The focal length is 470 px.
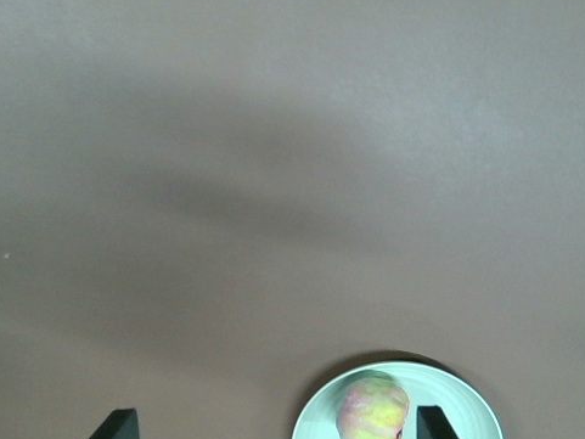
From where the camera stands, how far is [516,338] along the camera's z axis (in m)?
0.460

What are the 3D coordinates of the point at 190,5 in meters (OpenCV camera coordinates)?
(-0.092, -0.193, 0.436)

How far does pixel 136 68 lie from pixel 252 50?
112 mm

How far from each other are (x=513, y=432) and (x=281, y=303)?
0.935 ft

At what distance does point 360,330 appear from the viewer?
480 millimetres

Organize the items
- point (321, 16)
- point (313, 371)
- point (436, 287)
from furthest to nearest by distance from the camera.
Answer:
1. point (313, 371)
2. point (436, 287)
3. point (321, 16)

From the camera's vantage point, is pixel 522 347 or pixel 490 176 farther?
pixel 522 347

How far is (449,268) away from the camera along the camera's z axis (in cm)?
45.4

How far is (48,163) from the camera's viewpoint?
1.597 ft

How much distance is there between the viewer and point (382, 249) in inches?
18.10

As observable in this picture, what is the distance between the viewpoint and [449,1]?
0.407 meters

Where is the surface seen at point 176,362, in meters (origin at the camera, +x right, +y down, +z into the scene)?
(-0.127, 0.159, 0.516)

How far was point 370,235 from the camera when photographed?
458 mm

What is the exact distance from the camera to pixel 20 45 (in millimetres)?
465

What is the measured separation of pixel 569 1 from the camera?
0.394 meters

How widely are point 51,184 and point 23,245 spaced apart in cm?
7.8

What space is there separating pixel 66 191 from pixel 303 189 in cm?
24.5

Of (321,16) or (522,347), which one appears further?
(522,347)

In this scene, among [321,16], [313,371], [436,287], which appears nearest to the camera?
[321,16]

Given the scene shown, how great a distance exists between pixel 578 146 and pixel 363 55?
211mm

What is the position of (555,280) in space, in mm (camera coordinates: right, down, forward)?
(255, 59, 443)

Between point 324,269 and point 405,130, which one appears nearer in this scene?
point 405,130

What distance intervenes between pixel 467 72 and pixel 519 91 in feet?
0.162
